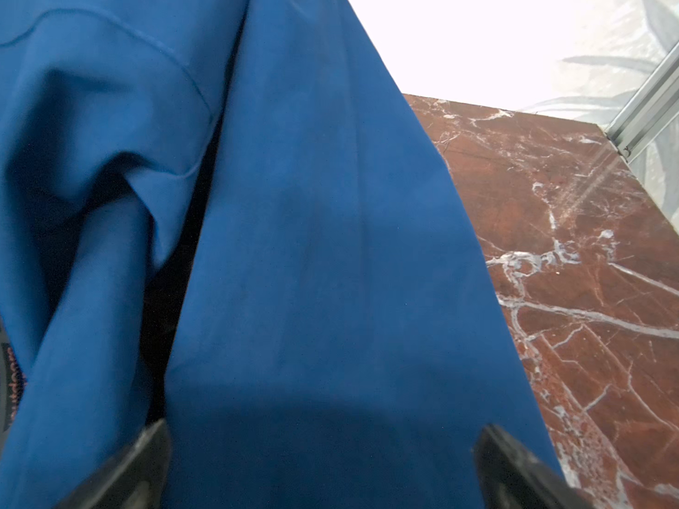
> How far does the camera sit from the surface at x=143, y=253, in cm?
Approximately 10.5 centimeters.
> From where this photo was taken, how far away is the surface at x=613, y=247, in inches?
Estimated at 10.3 inches.
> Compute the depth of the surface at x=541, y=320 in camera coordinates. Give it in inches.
Depth: 8.3 inches.
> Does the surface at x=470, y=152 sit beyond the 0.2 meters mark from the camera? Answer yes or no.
yes
